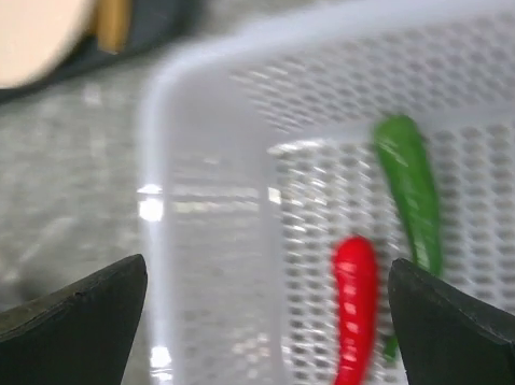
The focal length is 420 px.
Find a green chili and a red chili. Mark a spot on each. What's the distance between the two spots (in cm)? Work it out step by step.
Green chili: at (411, 190), depth ≈ 25.7 cm
Red chili: at (355, 326), depth ≈ 26.8 cm
Offset across the image ≈ 9.1 cm
Depth offset = 26.8 − 25.7 = 1.1 cm
Total distance = √(offset across the image² + depth offset²) = √(9.1² + 1.1²) = 9.2 cm
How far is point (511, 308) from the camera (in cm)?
26.7
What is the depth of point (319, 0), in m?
0.308
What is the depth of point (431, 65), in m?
0.227
